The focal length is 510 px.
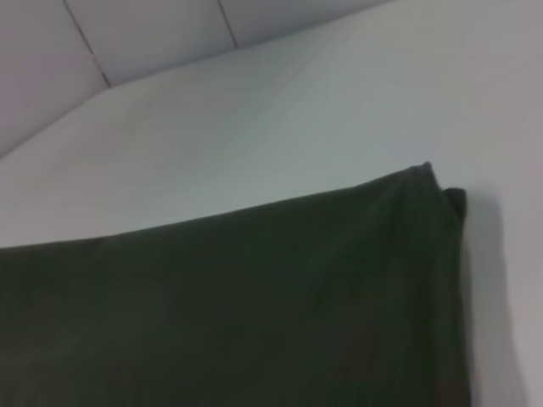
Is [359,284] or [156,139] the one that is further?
[156,139]

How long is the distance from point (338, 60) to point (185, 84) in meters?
0.371

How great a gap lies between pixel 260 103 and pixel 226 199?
0.269 m

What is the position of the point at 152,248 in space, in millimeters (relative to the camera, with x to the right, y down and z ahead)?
(-106, 37, 442)

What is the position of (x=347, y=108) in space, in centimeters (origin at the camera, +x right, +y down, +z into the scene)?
(7.9, -10.7, 57.3)

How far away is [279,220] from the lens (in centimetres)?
40.2

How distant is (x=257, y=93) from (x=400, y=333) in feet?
1.833

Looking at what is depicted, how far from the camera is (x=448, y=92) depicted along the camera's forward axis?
0.507m

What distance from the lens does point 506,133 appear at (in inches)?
15.74

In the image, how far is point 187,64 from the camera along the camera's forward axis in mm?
1163

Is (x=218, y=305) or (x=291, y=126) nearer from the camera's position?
(x=218, y=305)

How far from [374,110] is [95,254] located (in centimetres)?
31.1

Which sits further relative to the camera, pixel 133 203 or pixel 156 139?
pixel 156 139

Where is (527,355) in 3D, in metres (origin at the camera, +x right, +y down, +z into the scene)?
(0.111, 0.067, 0.230)

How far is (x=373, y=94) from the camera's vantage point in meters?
0.580

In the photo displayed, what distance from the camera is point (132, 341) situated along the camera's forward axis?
1.115ft

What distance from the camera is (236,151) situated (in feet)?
1.912

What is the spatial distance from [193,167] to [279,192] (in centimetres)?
17.2

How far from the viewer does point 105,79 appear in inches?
51.01

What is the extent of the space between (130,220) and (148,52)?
78.2 centimetres

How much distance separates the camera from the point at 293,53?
89.7 centimetres

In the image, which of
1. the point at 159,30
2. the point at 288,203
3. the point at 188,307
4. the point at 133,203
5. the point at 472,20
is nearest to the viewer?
the point at 188,307

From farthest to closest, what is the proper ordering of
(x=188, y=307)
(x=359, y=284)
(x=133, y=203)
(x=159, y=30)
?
(x=159, y=30), (x=133, y=203), (x=188, y=307), (x=359, y=284)
